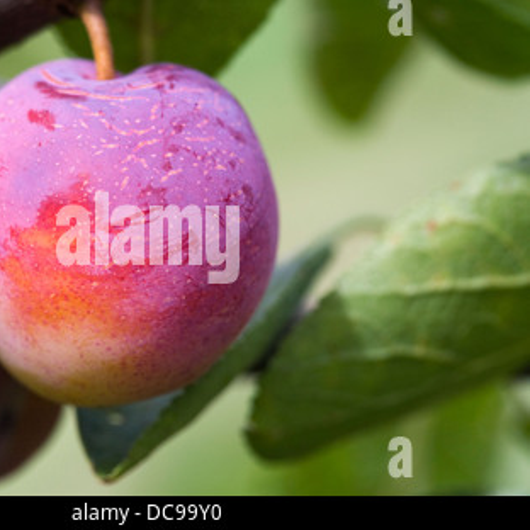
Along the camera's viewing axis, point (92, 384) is 8.4 in out.
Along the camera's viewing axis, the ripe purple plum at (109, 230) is 7.9 in out.
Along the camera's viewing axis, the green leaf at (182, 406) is 9.0 in out.
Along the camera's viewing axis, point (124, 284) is 8.0 in out.
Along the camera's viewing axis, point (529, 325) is 10.2 in out.
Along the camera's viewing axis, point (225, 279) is 8.1 in out.
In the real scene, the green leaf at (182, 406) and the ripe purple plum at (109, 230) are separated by 1.5 in, point to point.
